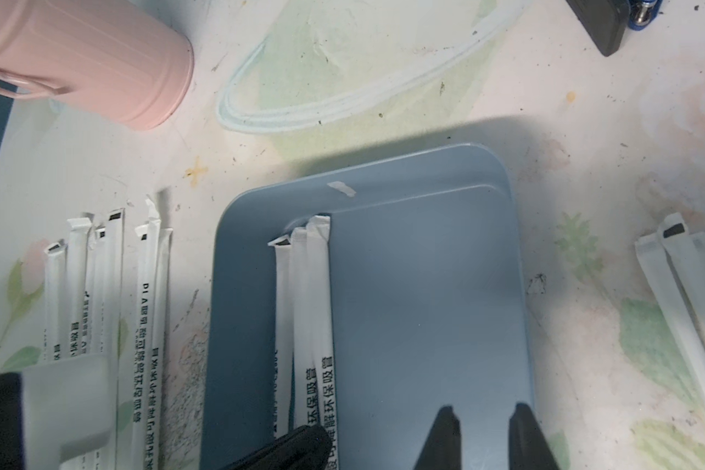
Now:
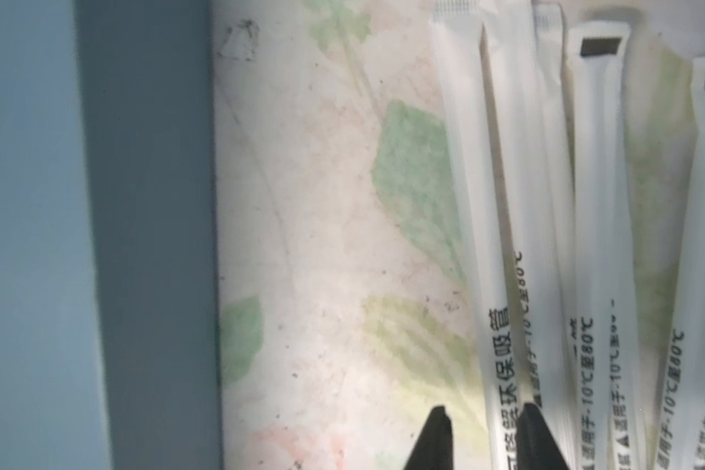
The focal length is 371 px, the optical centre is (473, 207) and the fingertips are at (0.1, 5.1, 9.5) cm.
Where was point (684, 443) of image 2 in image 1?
out of view
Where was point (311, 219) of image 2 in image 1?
[588, 375]
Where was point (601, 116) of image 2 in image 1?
out of view
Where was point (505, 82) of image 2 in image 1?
[690, 279]
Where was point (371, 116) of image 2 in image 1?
[612, 309]
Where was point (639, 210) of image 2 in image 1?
out of view
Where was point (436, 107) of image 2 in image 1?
[648, 297]
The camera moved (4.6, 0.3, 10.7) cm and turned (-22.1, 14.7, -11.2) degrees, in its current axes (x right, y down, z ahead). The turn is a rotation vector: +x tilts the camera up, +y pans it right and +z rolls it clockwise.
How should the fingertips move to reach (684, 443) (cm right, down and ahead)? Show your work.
In image 1: out of view, so can't triangulate
Depth by eye ~ 11.1 cm
Right of the camera ~ 6.3 cm
Down from the camera ~ 6.6 cm
Offset = (right, down, depth) - fingertips = (6.3, 6.6, 11.1) - (0.1, 5.1, 9.5) = (6.2, 1.5, 1.6) cm
Is that point where the fingertips would close? no
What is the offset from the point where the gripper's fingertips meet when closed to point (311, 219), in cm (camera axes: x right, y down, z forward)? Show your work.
In image 1: (588, 375)
Lens distortion: small
Corrected for the turn = (588, 375) rotated by (22.1, -14.7, 11.2) degrees = (466, 227)
Disparity in x = 466 - 311 = 155 px
Pixels from centre = 466 - 473 = -7 px
Depth = (focal length * move right - pixels from centre * move ahead) / disparity = (371 * 4.6 - (-7) * 10.7) / 155 = (1706.6 - (-74.9)) / 155 = 1781.5 / 155 = 11.5 cm
Right of the camera = (x - centre x) * depth / focal length = (311 - 473) * 11.5 / 371 = -5.0 cm
Down from the camera = (y - centre y) * depth / focal length = (219 - 207) * 11.5 / 371 = 0.4 cm
Offset = (right, down, depth) - fingertips = (-5.0, 0.4, 11.5) - (0.1, 5.1, 9.5) = (-5.1, -4.7, 2.0) cm
Is that point where the fingertips would close? no
